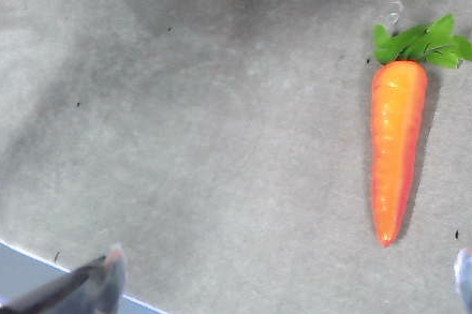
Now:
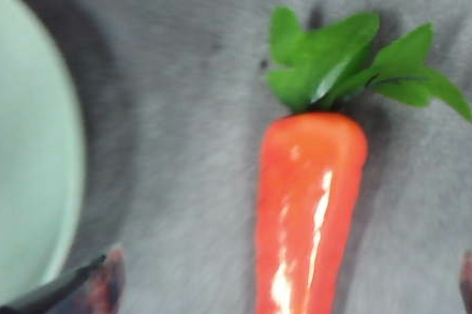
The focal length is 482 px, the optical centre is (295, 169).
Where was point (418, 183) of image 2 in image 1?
[457, 105]
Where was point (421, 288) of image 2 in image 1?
[464, 156]
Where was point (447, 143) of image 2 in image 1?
[471, 83]
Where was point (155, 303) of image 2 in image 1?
[312, 183]
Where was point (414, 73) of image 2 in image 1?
[447, 42]
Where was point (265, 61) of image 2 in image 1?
[369, 59]
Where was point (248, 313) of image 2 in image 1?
[366, 182]
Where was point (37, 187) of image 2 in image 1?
[247, 131]
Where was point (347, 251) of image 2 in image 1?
[420, 143]
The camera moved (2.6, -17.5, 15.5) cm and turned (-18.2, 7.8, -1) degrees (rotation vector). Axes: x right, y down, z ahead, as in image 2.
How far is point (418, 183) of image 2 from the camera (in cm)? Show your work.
Same point in image 1: (457, 105)
Lens distortion: small
Corrected for the turn = (457, 105) rotated by (18.2, -7.8, 1) degrees = (401, -55)
Parallax in y = -55 - 183 = -238 px
Pixels from centre = -55 - 169 = -224 px
Depth = (focal length * move down - pixels from centre * move ahead) / parallax = (482 * (-17.5) - (-224) * 15.5) / (-238) = (-8435 - (-3472)) / (-238) = -4963 / (-238) = 20.9 cm
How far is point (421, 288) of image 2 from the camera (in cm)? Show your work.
Same point in image 1: (464, 156)
Lens distortion: small
Corrected for the turn = (464, 156) rotated by (18.2, -7.8, 1) degrees = (402, 2)
Parallax in y = 2 - 288 = -286 px
Pixels from centre = 2 - 169 = -167 px
Depth = (focal length * move down - pixels from centre * move ahead) / parallax = (482 * (-17.5) - (-167) * 15.5) / (-286) = (-8435 - (-2588.5)) / (-286) = -5846.5 / (-286) = 20.4 cm
